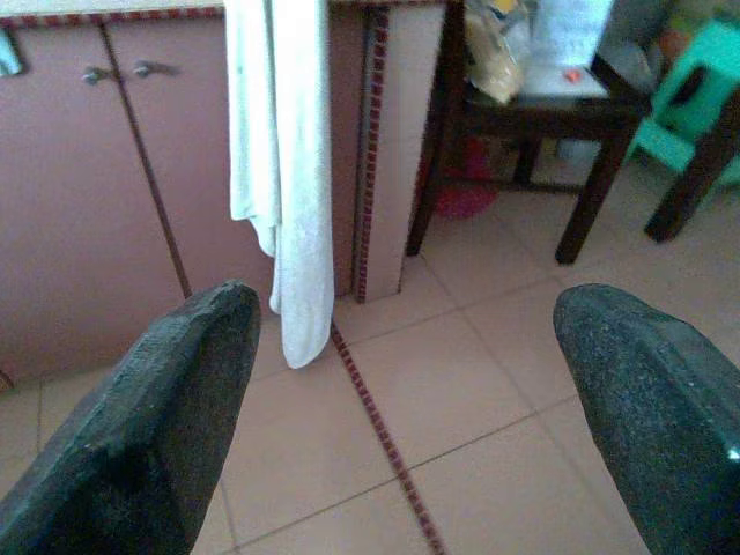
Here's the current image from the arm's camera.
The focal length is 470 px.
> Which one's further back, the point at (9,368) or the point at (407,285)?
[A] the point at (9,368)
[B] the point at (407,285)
B
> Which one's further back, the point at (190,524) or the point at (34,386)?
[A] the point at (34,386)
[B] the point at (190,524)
A
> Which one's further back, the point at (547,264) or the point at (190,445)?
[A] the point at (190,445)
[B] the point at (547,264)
B
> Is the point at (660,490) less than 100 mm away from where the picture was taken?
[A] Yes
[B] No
A
